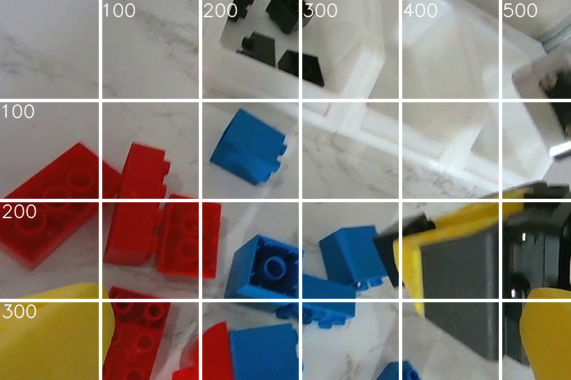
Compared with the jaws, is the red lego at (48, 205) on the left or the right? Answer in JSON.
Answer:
{"estimate": "left"}
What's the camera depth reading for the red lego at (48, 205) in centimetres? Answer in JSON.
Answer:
{"estimate_cm": 20.6}
